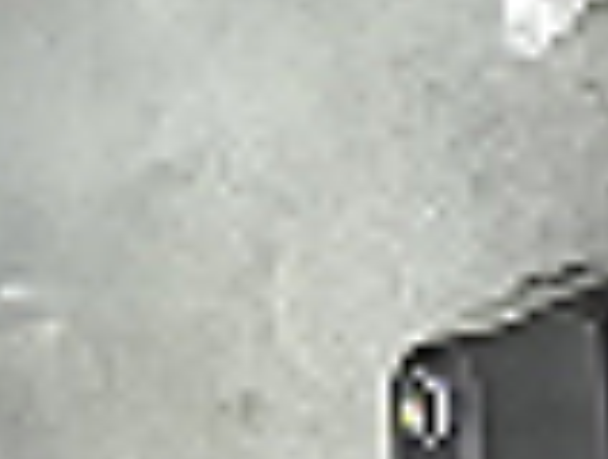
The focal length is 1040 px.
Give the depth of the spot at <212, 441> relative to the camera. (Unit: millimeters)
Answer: approximately 1590 mm
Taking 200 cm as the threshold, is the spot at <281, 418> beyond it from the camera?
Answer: no
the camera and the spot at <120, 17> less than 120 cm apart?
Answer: no
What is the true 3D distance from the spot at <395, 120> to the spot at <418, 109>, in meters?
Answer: approximately 0.042 m
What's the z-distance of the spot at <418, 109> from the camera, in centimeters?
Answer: approximately 121.1 cm
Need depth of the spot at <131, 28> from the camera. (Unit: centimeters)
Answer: approximately 167.1 cm
